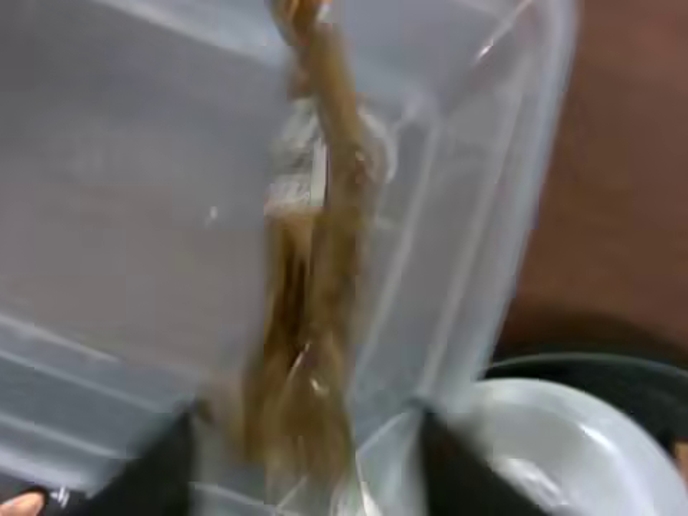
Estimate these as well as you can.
Find out if pixel column 255, row 129 is farther than 0.58m from the camera
(yes/no)
No
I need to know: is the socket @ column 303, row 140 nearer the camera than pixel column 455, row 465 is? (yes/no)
Not found
Depth of pixel column 548, row 45 from the viewer (m)?
About 0.271m
How far off is the box @ column 66, row 215 from whoever took this picture (m)?
About 0.221m
